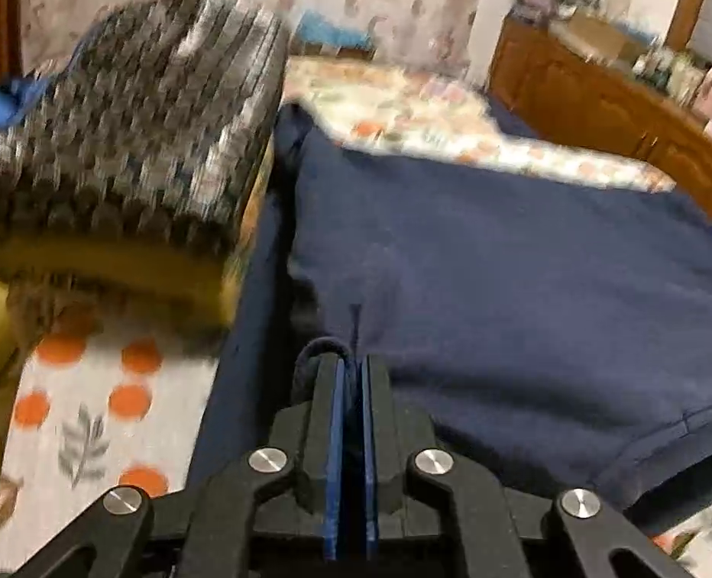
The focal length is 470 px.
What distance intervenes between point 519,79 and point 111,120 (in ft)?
6.856

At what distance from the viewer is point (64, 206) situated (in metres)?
0.168

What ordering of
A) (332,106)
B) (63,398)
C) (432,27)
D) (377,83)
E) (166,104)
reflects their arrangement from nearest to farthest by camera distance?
(63,398), (166,104), (332,106), (377,83), (432,27)

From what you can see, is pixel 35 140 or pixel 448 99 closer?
pixel 35 140

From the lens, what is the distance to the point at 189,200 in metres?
0.175

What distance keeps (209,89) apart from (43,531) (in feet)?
0.771

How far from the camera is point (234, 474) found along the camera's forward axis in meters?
0.073

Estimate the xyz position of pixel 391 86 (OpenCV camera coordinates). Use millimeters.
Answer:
(103, -581, 1276)

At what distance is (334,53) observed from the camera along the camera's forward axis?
5.545 feet

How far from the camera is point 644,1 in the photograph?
1.494m

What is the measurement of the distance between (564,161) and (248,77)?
1.154ft

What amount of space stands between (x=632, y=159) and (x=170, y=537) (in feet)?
5.585

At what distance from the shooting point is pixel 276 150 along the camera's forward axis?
0.276 meters

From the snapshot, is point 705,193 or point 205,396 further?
point 705,193

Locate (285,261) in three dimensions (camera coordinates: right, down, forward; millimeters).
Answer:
(-34, -13, 228)

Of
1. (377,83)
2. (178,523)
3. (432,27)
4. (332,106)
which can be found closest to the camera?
(178,523)

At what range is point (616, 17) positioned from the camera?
1602 millimetres

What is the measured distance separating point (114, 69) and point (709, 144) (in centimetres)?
148.8

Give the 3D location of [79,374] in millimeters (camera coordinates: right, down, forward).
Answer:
(-120, 39, 179)

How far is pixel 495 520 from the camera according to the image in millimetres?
63

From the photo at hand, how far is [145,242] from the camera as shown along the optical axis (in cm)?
18.5

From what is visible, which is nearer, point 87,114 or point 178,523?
point 178,523

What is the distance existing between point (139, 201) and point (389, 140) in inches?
10.85
